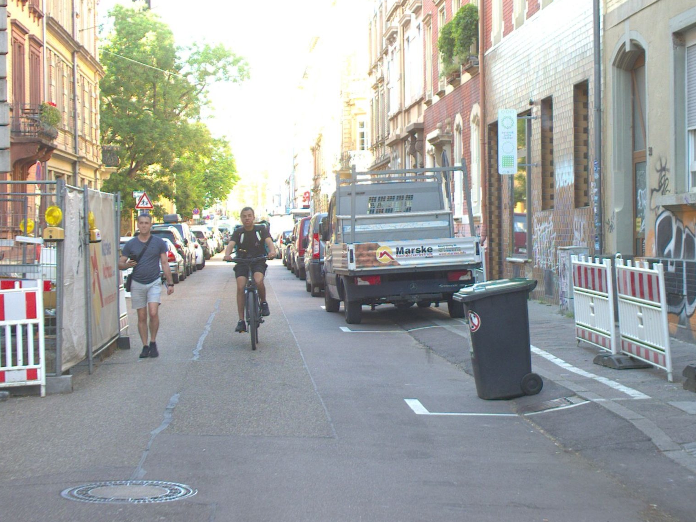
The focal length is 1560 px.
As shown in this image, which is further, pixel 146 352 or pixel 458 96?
pixel 458 96

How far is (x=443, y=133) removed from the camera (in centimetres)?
4680

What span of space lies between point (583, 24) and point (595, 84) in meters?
1.27

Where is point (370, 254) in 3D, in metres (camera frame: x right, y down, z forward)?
(0.35, -0.10, 24.06)

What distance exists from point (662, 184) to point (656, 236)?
0.82 m

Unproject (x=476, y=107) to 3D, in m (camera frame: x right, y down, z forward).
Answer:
(3.24, -3.86, 39.54)

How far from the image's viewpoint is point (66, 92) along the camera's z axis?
52.7 m

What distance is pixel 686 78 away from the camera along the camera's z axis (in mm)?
19608

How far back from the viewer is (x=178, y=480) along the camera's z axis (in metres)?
9.47

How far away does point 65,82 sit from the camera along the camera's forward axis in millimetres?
52551

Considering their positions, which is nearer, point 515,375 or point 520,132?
point 515,375

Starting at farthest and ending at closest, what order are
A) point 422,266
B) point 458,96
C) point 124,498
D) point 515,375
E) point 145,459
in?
point 458,96 > point 422,266 > point 515,375 > point 145,459 > point 124,498

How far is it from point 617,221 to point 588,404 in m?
10.4

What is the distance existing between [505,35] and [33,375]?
22.1 metres

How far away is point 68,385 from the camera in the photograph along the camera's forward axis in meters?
14.6

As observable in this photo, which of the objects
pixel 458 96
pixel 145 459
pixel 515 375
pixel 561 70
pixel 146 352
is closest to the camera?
pixel 145 459

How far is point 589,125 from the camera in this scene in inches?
1006

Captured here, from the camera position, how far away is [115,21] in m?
69.0

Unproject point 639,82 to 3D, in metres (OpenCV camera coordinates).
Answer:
(4.25, -2.59, 22.81)

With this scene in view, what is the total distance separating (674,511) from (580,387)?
5.58 m

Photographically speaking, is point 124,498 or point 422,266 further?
point 422,266

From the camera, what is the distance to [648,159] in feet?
74.9

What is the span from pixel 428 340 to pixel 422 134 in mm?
30742
